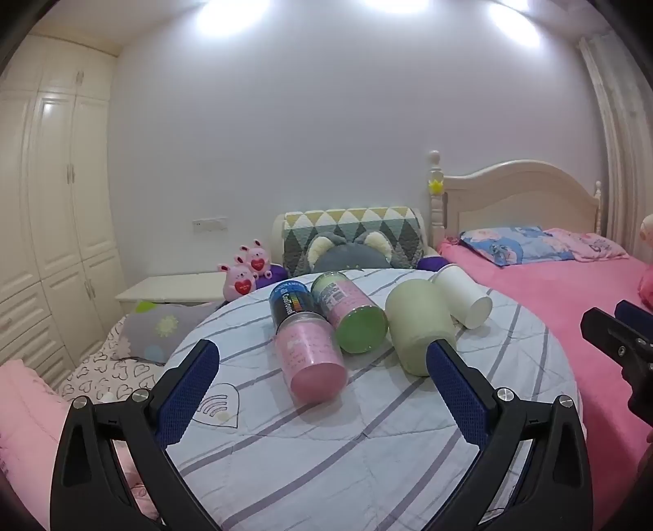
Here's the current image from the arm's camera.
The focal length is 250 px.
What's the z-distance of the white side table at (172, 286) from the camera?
The z-distance from the camera to the white side table at (172, 286) is 51.9 in.
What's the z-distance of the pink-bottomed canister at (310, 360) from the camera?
The z-distance from the camera to the pink-bottomed canister at (310, 360) is 8.2 in.
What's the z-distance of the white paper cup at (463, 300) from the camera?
The z-distance from the camera to the white paper cup at (463, 300) is 11.7 in.
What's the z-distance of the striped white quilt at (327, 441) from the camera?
The z-distance from the camera to the striped white quilt at (327, 441) is 6.7 in.
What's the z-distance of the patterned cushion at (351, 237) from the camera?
The z-distance from the camera to the patterned cushion at (351, 237) is 44.8 in.
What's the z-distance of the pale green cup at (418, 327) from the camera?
The z-distance from the camera to the pale green cup at (418, 327) is 9.2 in.
